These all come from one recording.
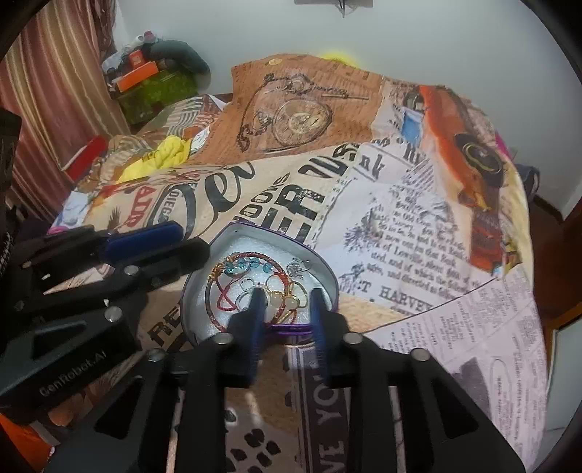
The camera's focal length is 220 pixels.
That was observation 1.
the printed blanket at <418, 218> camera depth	190 millimetres
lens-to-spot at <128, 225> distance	229 millimetres
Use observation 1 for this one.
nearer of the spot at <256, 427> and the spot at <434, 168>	the spot at <256, 427>
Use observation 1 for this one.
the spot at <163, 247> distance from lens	102 millimetres
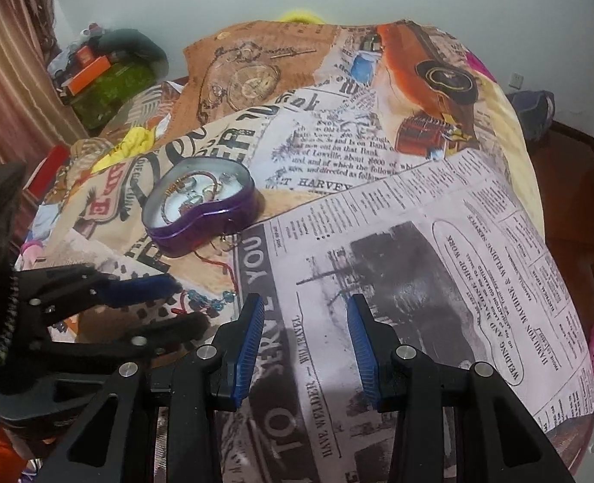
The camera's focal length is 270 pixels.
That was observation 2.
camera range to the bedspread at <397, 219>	195 millimetres
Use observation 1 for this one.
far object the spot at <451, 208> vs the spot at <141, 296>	the spot at <451, 208>
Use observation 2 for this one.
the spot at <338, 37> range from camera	561 millimetres
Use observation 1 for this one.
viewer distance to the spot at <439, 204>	195 millimetres
